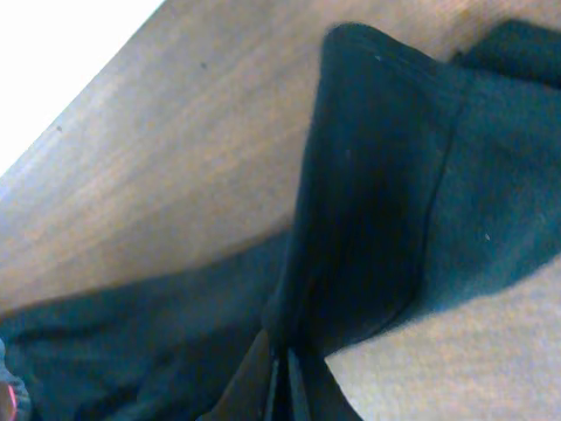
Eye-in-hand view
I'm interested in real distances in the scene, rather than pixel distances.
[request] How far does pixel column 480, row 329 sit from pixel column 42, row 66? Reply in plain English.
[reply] About 38.2 cm apart.
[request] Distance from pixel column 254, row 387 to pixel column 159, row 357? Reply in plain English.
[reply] About 30.5 cm.
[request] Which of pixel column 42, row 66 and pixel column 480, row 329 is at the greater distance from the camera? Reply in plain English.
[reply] Pixel column 42, row 66 is the more distant one.
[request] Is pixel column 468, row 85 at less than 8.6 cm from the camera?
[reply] Nope
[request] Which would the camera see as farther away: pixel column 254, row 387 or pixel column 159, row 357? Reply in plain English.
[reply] Pixel column 159, row 357 is further.
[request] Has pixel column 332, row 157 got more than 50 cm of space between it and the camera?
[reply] Nope
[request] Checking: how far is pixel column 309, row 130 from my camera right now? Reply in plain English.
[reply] Close to 23.5 cm.
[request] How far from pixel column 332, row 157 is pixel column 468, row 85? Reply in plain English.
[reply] My estimate is 7.9 cm.
